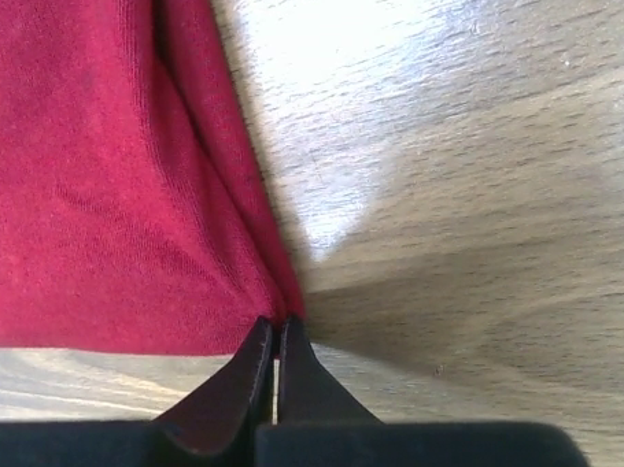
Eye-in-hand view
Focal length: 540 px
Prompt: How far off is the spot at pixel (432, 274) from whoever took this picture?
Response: 12.6 cm

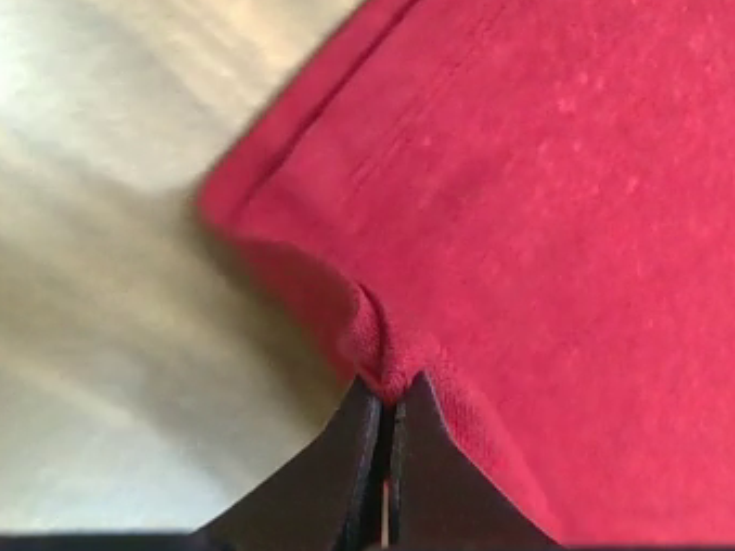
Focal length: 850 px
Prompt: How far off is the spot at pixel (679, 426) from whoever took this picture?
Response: 29.4 cm

